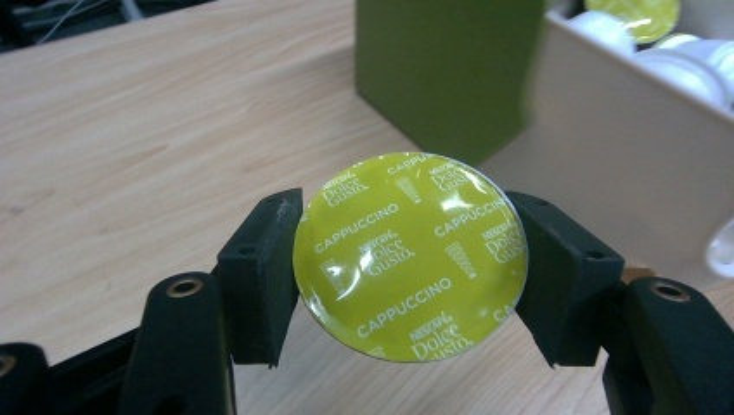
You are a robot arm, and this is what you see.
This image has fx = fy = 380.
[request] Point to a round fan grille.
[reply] no round fan grille in view
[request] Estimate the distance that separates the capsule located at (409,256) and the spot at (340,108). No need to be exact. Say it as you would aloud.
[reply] twenty-four centimetres
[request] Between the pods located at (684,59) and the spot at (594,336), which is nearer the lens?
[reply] the spot at (594,336)
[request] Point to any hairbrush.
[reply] no hairbrush visible
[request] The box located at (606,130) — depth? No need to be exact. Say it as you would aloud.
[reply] sixteen centimetres
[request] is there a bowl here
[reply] no
